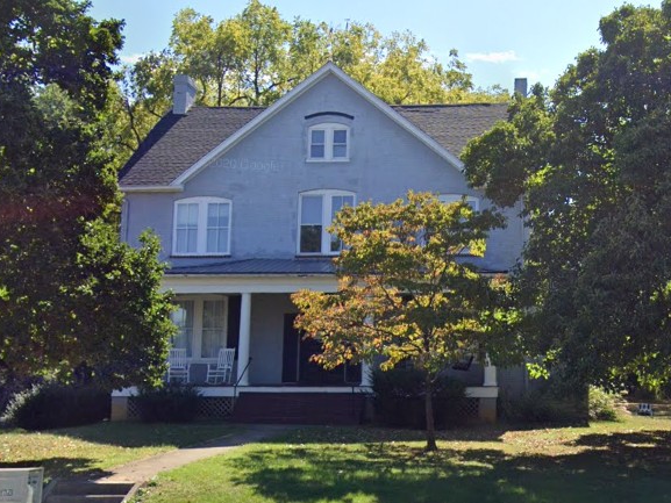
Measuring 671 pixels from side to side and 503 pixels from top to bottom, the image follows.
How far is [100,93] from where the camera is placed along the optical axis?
12.2m

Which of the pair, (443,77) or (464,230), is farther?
(443,77)

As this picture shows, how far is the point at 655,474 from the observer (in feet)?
39.1

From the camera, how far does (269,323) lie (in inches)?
966

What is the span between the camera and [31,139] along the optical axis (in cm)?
1053

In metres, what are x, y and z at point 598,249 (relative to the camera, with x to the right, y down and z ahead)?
(3.98, -0.04, 11.68)

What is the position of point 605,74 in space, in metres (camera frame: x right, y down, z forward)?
(4.65, -3.05, 13.28)

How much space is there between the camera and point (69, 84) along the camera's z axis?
11.8m

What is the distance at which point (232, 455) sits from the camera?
13.4 m

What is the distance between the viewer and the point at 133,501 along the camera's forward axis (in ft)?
33.4

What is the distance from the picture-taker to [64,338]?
11.4m

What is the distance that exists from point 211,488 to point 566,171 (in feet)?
26.2

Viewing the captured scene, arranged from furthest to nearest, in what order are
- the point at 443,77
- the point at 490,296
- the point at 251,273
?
the point at 443,77 > the point at 251,273 > the point at 490,296

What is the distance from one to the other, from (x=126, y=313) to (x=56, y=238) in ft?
5.46

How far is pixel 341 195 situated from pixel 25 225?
574 inches

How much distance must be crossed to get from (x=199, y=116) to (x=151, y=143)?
7.98ft

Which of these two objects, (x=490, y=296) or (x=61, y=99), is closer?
(x=61, y=99)

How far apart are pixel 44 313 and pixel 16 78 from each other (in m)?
3.41

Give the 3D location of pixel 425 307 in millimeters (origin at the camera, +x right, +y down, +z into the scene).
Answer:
(1647, 1027, 14148)

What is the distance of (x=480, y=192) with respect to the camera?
933 inches

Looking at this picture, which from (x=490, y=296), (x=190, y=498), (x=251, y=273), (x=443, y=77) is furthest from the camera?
(x=443, y=77)

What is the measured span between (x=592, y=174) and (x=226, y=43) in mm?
30628

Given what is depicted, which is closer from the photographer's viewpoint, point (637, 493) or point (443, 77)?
point (637, 493)
